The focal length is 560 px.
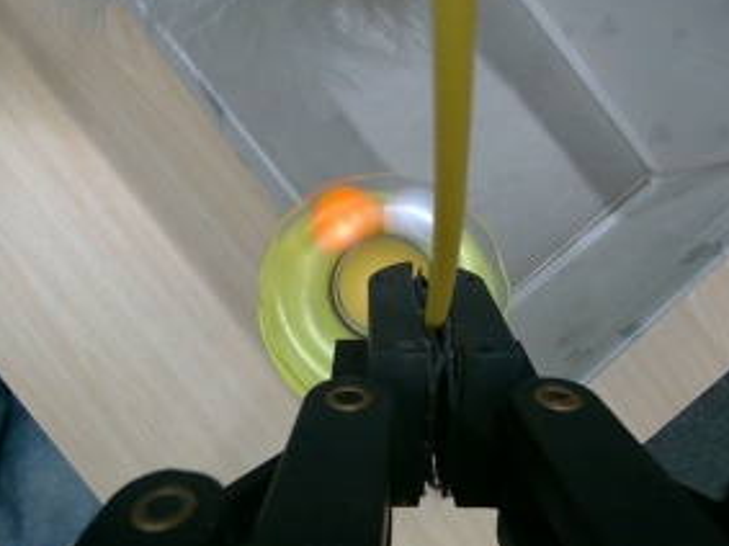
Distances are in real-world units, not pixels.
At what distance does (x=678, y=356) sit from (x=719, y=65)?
9.33 inches

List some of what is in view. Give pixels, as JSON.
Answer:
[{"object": "yellow wand", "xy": [452, 122]}]

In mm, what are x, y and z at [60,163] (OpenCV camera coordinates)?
(-243, -88, 449)

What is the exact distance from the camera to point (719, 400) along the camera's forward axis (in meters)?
1.10

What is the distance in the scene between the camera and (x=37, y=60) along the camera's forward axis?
1.480 feet

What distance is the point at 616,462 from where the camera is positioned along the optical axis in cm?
6.0

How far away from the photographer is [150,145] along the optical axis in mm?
453

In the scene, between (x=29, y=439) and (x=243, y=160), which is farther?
(x=29, y=439)

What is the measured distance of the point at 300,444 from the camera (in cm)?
6.5

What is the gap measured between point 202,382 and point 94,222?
0.15 metres

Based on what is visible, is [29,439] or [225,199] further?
[29,439]

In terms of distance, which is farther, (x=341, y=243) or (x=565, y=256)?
(x=565, y=256)

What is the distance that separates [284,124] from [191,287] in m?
0.15

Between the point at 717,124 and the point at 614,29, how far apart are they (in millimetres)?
105

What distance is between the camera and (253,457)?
1.472 feet

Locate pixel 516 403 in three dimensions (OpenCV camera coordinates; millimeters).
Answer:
(20, 17, 72)

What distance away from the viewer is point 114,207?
45.0 centimetres

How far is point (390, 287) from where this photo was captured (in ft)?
0.39
